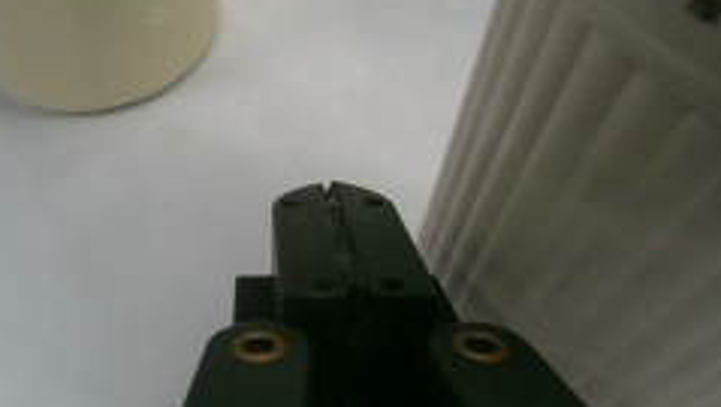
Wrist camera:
### Give me the depth of pixel 339,318. Use centimeters.
8.0

### Give me the direct distance from pixel 266,1 to pixel 411,85. Use centimeters.
5.9

### Under 4 centimeters from the camera, pixel 692,290? Yes or no?
no

### Which of these is closer to the viewer: pixel 490,402 or pixel 266,1?
pixel 490,402

### Depth to pixel 411,85, please. Use centimeters.
20.3

### Give me the depth of pixel 291,287. Use centimeters.
8.1

### What is the distance between the camera and pixel 303,375? Use centimeters.
6.7

